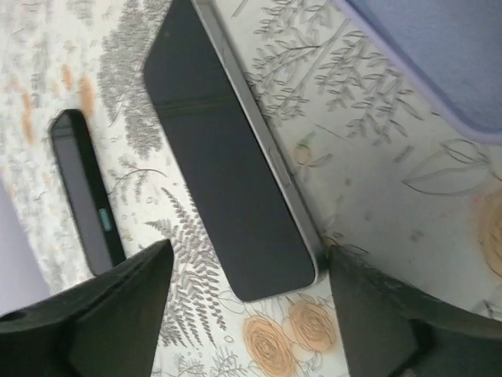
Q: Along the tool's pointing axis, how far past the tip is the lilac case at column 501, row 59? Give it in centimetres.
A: 0.9 centimetres
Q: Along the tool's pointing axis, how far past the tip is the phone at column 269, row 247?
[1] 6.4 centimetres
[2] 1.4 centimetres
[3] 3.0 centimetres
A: 2
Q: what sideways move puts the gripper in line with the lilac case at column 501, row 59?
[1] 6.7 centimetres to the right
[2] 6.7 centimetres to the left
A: 1
